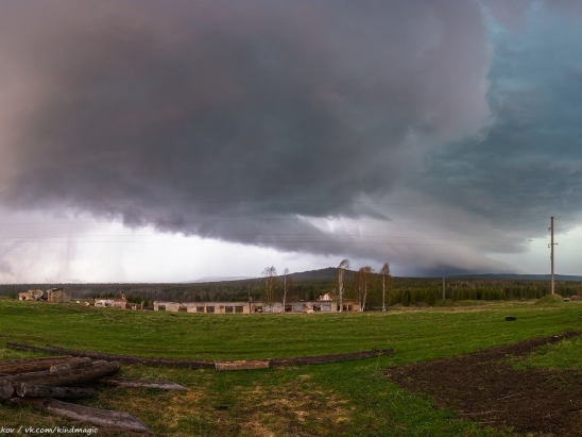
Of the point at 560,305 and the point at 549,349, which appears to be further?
the point at 560,305

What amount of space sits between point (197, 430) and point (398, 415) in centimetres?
608

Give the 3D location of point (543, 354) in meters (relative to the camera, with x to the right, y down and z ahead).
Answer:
(10.90, 5.89, 20.41)

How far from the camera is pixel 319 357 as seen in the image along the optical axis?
24.3 metres

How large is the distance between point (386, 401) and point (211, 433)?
618cm

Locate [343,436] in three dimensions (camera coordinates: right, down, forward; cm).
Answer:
(144, 598, 1298)

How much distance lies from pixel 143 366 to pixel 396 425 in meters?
13.6

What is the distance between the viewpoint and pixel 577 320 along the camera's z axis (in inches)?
1263

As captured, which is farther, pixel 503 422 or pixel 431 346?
pixel 431 346

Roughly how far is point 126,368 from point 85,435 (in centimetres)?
1000

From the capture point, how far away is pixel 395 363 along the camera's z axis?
74.4 feet

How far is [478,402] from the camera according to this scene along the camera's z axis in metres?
15.0

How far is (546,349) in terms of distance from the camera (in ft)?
69.7

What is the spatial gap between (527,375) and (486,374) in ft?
5.07

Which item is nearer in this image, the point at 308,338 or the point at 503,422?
the point at 503,422

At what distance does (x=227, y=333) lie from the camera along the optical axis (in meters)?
38.3

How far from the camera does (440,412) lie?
14.3 metres

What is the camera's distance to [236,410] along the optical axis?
15891 mm

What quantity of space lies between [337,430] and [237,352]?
15734 mm

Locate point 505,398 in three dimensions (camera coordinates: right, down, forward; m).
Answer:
(6.82, 5.73, 15.06)

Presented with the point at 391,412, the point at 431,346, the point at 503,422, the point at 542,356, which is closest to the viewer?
the point at 503,422

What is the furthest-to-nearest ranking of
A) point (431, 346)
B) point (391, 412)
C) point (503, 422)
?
point (431, 346)
point (391, 412)
point (503, 422)

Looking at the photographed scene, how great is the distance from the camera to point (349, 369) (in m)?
22.0
